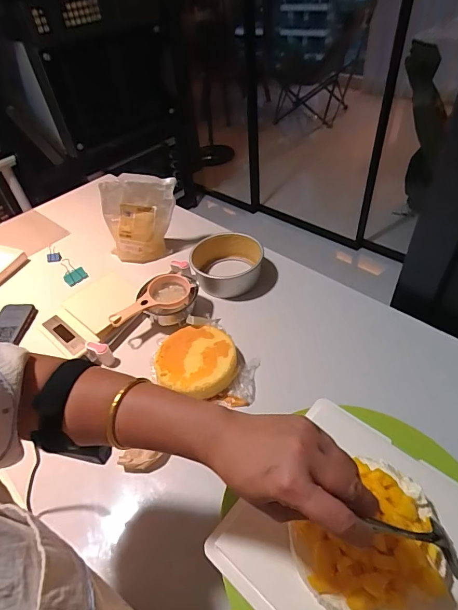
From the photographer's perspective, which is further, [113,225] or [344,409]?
[113,225]

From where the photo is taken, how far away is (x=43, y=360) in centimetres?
33.6

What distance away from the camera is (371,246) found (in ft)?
7.444

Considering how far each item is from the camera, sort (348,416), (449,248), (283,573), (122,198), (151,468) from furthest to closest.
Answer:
(122,198), (449,248), (151,468), (348,416), (283,573)

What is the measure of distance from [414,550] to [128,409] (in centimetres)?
28.6

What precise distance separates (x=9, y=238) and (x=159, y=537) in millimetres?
986

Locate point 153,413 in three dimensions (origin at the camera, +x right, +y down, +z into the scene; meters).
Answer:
(-0.064, 0.093, 0.312)

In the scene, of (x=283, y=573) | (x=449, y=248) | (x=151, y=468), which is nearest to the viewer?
(x=283, y=573)

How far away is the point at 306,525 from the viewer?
0.359m

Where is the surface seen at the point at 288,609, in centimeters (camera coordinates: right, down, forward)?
(5.7, 29.0, 34.9)

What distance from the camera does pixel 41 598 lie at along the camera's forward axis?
0.594ft

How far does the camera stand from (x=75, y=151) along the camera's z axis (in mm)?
1765

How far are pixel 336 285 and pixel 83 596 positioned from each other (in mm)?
682

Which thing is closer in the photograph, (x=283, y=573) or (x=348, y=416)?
(x=283, y=573)

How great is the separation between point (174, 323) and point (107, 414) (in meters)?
0.421

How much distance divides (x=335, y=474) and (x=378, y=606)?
171 millimetres

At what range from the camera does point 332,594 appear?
32.7cm

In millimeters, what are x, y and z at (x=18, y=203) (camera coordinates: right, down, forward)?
(-1043, -506, 1823)

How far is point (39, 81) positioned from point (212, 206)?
1.281 meters

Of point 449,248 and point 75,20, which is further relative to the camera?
point 75,20

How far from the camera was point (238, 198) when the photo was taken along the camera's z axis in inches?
96.37

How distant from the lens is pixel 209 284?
2.573ft

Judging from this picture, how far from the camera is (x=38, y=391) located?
323 millimetres
